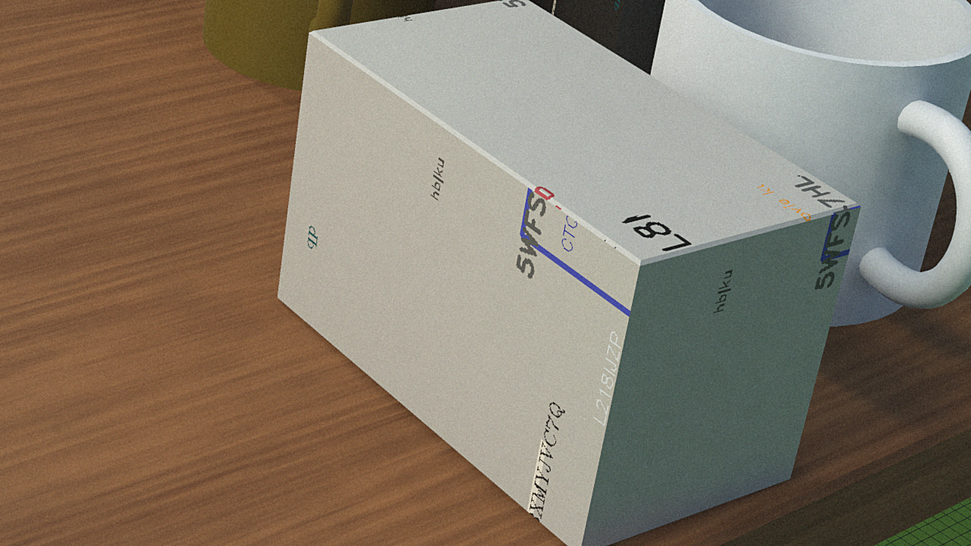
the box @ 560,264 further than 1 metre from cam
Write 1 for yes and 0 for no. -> 0
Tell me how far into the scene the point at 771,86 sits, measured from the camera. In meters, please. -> 0.580 metres
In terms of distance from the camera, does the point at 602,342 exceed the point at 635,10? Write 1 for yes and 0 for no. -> 0
